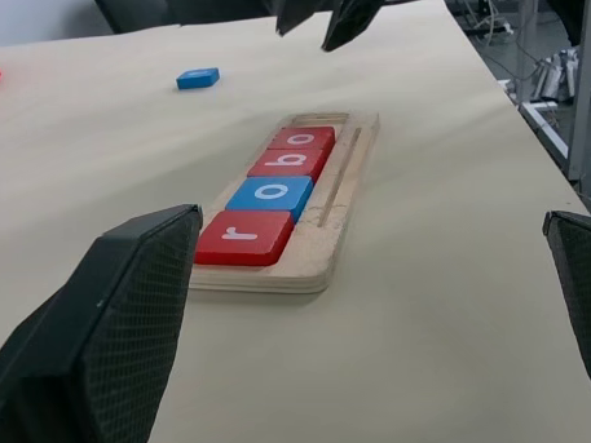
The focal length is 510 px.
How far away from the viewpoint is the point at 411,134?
287mm

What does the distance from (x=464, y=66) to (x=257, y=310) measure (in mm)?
276

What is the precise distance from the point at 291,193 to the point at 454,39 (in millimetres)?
321

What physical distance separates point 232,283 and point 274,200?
0.142 feet

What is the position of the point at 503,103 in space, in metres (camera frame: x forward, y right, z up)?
(0.305, 0.131, 0.074)

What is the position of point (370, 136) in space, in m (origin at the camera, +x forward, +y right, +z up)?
(0.276, 0.041, 0.047)

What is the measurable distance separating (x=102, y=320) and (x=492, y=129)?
0.852 ft

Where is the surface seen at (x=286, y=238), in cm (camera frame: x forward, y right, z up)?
(19.2, -0.3, -0.6)

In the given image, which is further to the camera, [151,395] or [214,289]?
[214,289]

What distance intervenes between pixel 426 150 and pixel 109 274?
0.729ft

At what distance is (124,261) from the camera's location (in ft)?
0.237

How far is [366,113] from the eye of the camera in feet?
1.007

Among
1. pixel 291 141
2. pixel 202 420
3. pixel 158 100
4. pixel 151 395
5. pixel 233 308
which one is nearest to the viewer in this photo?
pixel 151 395

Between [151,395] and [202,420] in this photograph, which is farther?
[202,420]

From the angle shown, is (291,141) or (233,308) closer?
(233,308)

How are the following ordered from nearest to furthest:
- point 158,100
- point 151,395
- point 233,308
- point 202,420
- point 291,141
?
1. point 151,395
2. point 202,420
3. point 233,308
4. point 291,141
5. point 158,100

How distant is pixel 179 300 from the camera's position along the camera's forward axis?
0.303ft

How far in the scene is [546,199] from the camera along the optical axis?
8.08 inches

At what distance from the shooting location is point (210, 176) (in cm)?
27.8

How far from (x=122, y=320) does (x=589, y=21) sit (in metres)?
1.819

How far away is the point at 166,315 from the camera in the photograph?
3.35 inches

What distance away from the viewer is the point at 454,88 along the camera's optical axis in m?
0.329

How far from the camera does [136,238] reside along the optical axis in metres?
0.078
